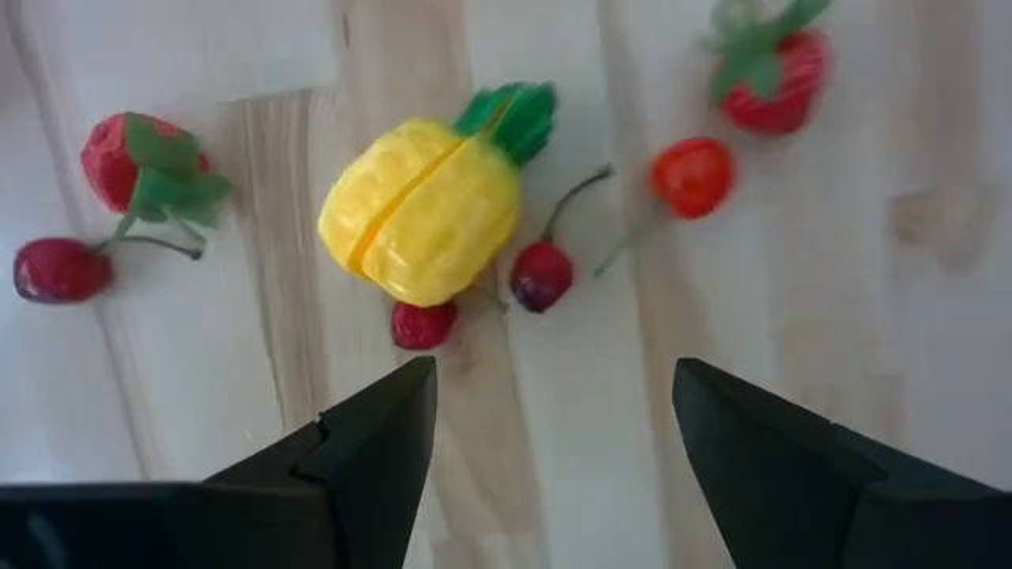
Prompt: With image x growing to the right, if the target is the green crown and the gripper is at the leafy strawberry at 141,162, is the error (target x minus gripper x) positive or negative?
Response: positive

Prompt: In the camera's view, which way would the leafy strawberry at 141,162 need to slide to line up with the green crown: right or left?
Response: right

